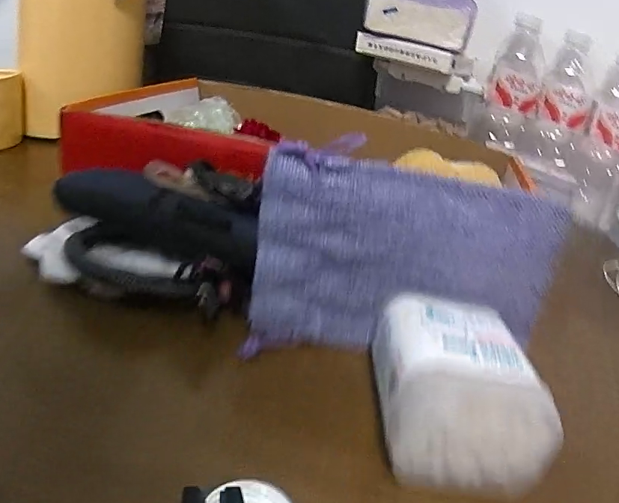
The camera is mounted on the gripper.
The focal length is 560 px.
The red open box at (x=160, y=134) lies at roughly 33.4 centimetres from the camera.
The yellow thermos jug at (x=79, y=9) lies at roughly 48.3 centimetres from the camera.
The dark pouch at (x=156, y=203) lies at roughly 28.5 centimetres from the camera.
